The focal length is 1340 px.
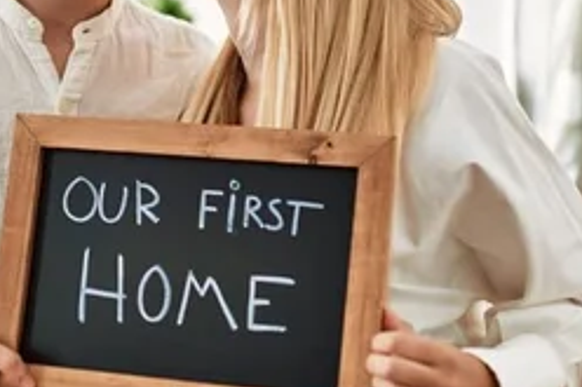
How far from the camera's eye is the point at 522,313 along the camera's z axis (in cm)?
106

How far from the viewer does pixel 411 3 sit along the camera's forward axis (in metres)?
1.09

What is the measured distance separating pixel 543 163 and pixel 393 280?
0.16 meters

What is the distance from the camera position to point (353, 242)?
97cm

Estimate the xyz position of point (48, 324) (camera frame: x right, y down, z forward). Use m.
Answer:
(-0.19, 0.10, 1.05)

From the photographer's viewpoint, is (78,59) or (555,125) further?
(555,125)

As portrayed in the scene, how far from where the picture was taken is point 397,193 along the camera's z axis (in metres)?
1.05

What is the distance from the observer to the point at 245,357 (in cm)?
99

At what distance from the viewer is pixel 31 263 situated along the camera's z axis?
106 cm

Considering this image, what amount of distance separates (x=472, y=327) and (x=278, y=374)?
23cm

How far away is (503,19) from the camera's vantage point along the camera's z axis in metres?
3.07

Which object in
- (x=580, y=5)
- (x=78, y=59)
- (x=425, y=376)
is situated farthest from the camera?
(x=580, y=5)

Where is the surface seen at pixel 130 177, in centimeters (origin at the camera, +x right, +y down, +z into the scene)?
(-13, -1, 105)

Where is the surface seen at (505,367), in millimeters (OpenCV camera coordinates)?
(156, 126, 980)

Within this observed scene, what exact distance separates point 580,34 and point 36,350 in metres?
2.00

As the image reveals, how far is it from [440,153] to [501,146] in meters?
0.05

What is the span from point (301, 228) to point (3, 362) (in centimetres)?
25

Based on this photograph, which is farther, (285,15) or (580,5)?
(580,5)

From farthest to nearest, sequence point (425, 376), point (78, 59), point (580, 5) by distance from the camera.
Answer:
1. point (580, 5)
2. point (78, 59)
3. point (425, 376)

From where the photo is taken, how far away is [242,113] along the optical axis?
1.19 meters

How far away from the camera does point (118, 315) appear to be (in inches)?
40.7

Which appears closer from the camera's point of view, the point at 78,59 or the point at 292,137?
the point at 292,137

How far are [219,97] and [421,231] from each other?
0.81ft
